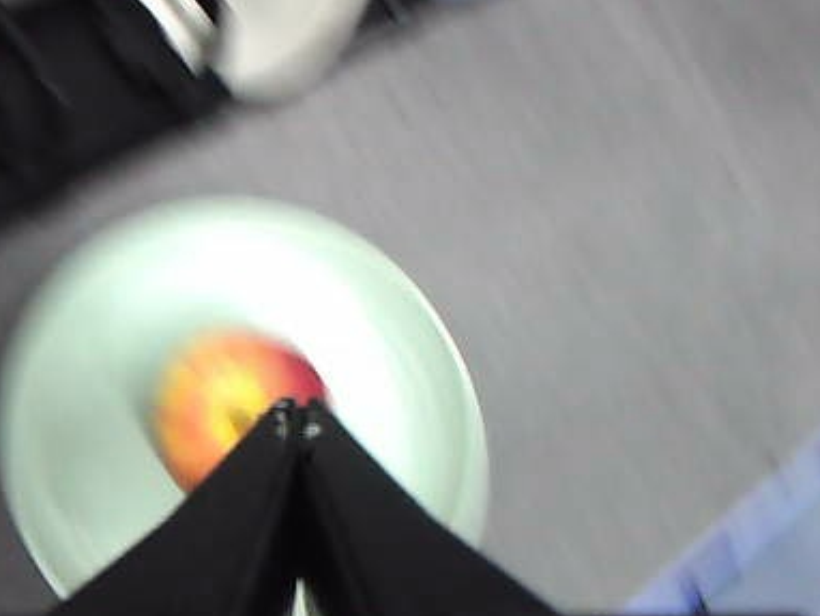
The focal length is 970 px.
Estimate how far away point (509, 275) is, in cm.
49.3
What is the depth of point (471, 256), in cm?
49.6
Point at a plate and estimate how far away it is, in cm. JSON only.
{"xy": [391, 344], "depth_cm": 45.0}
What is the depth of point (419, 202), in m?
0.509
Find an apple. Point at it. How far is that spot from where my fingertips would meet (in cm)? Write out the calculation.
Where the fingertips would meet: pixel (304, 469), depth ≈ 12.3 cm
Apple: pixel (224, 389), depth ≈ 38.6 cm
Ahead = object depth − fingertip depth = 38.6 − 12.3 = 26.3 cm
Right of the fingertips ≈ -3.0 cm
Down from the fingertips ≈ 3.2 cm
Straight-line distance = √(ahead² + right² + down²) = √(26.3² + (-3.0)² + 3.2²) = 26.7 cm
